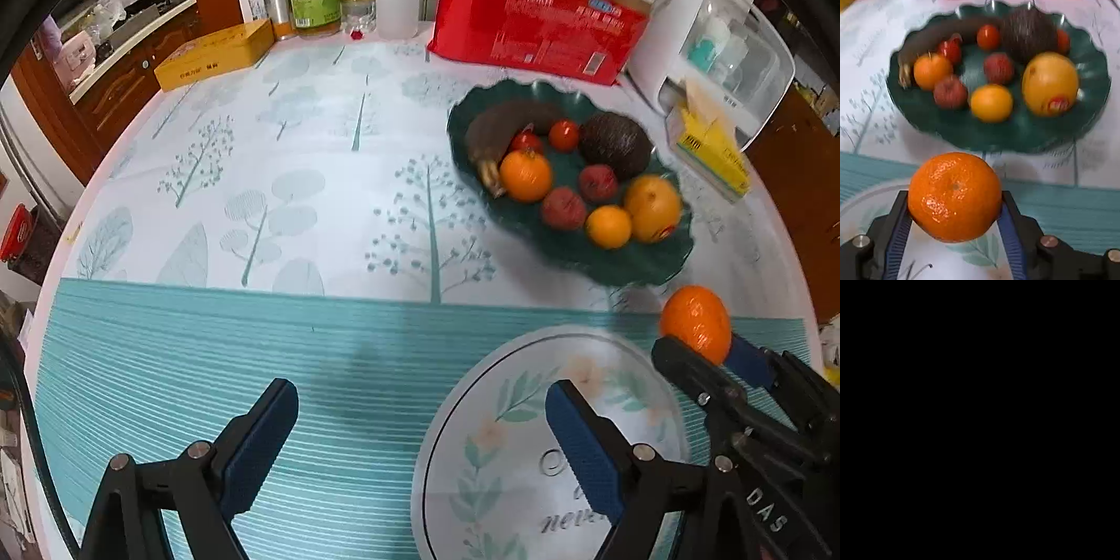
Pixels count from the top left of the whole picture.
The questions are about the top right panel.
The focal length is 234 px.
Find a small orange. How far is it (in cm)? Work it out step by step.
Position in the image: (990, 103)
Endpoints: (969, 103), (1013, 103)
Size in the image = 1013 − 969 = 44 px
True size ≈ 3.7 cm
Depth = focal length × true size / size in the image = 234 × 3.7 / 44 = 19.7 cm
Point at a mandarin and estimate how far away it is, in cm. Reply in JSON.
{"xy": [955, 196], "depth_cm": 9.9}
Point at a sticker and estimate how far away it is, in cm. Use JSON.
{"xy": [1058, 105], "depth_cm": 17.8}
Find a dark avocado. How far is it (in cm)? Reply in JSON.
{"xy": [1025, 35], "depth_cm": 20.0}
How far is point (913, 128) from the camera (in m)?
0.224
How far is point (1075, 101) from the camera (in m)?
0.194
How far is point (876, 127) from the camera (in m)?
0.233
